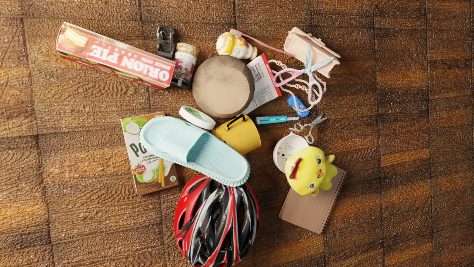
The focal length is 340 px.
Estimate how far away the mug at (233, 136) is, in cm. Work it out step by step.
Opposite edges: (216, 137), (251, 119)
Actual size ≈ 10.1 cm
Size in the image = √((251 - 216)² + (137 - 119)²) = 39 px
Depth = focal length × actual size / size in the image = 340 × 10.1 / 39 = 88.1 cm
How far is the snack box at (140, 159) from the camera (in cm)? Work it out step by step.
Opposite edges: (141, 115), (156, 191)
Actual size ≈ 18.9 cm
Size in the image = √((156 - 141)² + (191 - 115)²) = 77 px
Depth = focal length × actual size / size in the image = 340 × 18.9 / 77 = 83.5 cm
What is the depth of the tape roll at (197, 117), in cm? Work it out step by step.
Opposite edges: (179, 109), (214, 126)
Actual size ≈ 9.6 cm
Size in the image = √((214 - 179)² + (126 - 109)²) = 39 px
Depth = focal length × actual size / size in the image = 340 × 9.6 / 39 = 83.7 cm
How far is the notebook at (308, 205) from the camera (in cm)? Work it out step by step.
Opposite edges: (338, 167), (311, 231)
Actual size ≈ 21.0 cm
Size in the image = √((338 - 311)² + (231 - 167)²) = 69 px
Depth = focal length × actual size / size in the image = 340 × 21.0 / 69 = 103.5 cm
